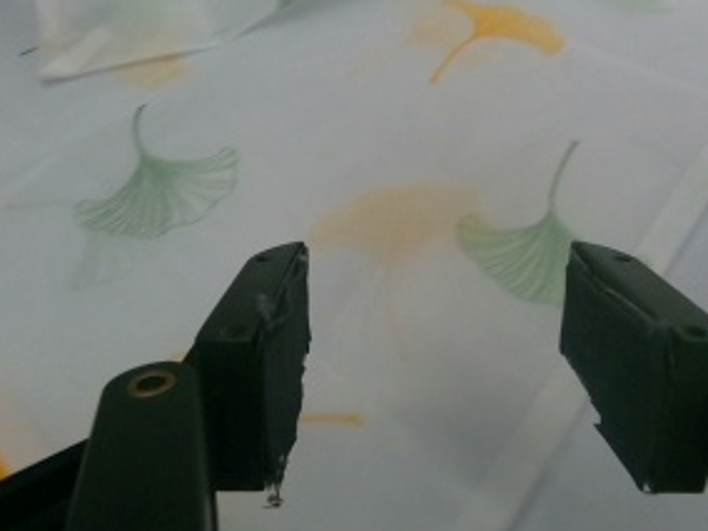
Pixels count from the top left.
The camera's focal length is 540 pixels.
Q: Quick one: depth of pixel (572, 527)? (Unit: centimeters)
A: 12.3
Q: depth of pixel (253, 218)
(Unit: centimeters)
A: 17.8
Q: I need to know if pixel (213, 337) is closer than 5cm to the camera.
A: No.
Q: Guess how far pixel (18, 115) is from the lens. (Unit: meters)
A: 0.216
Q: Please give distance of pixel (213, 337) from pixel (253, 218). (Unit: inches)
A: 4.3
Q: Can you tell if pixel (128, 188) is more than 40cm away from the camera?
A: No.
